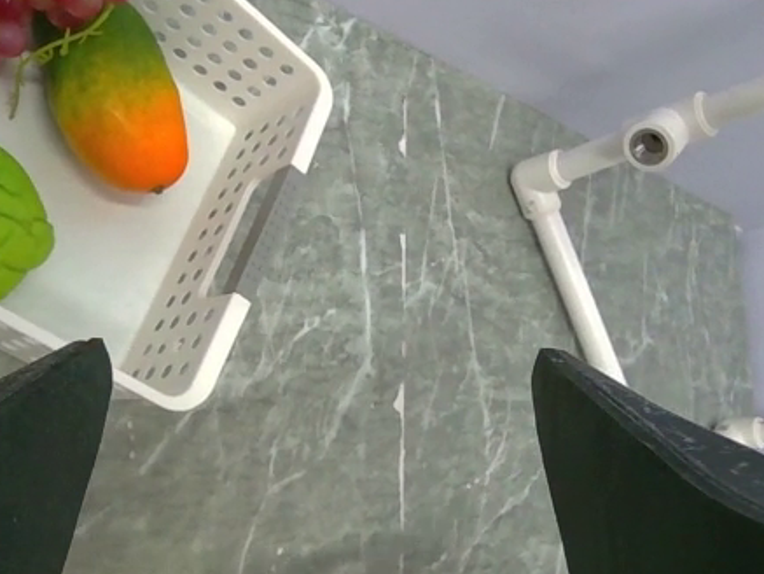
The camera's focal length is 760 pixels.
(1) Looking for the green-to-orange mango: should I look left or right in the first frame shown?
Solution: Left.
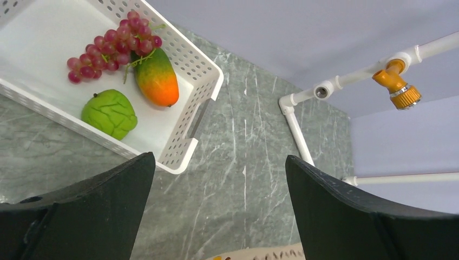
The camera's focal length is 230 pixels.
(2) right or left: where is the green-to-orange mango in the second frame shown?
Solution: Left.
